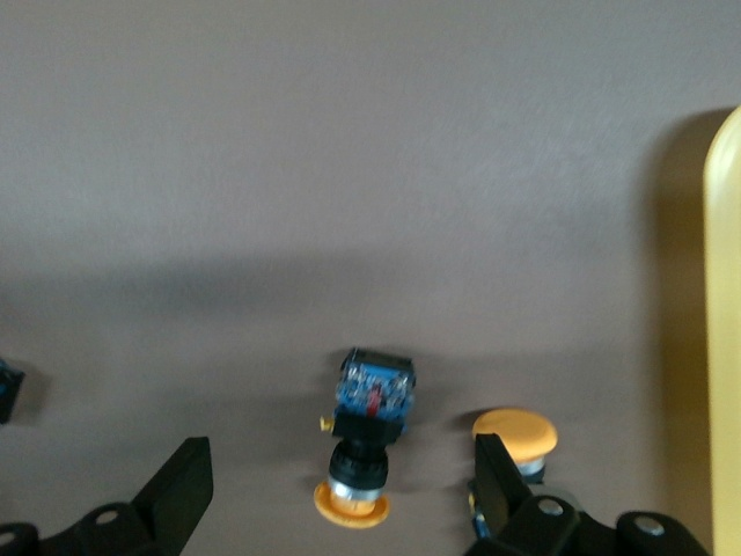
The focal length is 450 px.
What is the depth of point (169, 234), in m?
0.231
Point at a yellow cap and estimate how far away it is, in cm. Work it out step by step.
Location: (528, 434)
Opposite edges: (486, 412), (549, 451)
Size in pixels = √((549 - 486)² + (451 - 412)²) = 74 px
True size ≈ 3.6 cm
Distance = focal length · true size / size in pixels = 450 · 3.6 / 74 = 21.9 cm
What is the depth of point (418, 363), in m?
0.234
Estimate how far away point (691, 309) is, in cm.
21.7
